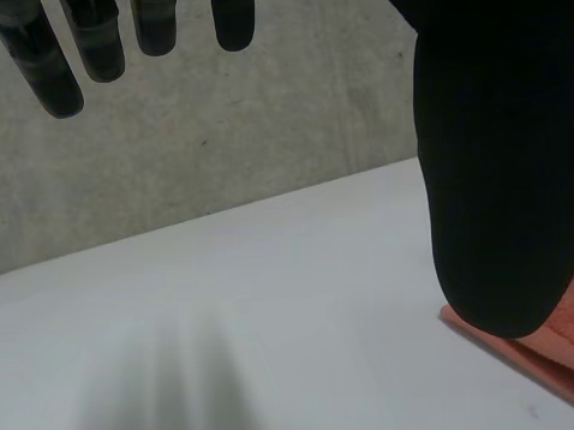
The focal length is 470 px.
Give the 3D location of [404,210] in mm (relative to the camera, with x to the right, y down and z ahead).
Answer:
(127, -4, 525)

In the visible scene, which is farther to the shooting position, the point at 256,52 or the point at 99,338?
the point at 256,52

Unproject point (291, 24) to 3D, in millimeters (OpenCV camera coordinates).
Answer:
(5, -259, 650)

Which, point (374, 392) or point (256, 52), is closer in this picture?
point (374, 392)

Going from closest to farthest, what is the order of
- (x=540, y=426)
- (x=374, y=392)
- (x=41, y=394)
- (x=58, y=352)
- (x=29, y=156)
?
(x=540, y=426)
(x=374, y=392)
(x=41, y=394)
(x=58, y=352)
(x=29, y=156)

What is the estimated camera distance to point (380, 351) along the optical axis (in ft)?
0.938

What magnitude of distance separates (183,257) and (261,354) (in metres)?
0.245

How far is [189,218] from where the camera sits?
666mm

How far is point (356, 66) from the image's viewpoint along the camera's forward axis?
27.06 inches

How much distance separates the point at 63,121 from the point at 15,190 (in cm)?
11.2

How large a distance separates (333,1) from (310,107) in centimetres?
14.4

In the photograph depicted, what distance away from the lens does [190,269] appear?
0.481 meters

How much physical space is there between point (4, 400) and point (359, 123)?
56.8 centimetres

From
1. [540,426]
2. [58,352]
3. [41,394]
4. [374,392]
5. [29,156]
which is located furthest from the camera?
[29,156]

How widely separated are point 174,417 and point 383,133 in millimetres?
562

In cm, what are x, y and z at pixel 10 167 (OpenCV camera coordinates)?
(-36.2, -6.3, 59.0)

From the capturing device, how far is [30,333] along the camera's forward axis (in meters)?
0.402

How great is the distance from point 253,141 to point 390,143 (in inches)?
8.30

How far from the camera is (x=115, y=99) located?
1.997 ft

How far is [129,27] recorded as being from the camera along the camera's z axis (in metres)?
0.591

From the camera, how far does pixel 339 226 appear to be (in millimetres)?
519

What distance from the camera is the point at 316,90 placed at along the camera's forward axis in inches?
26.75

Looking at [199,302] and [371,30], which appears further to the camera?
[371,30]
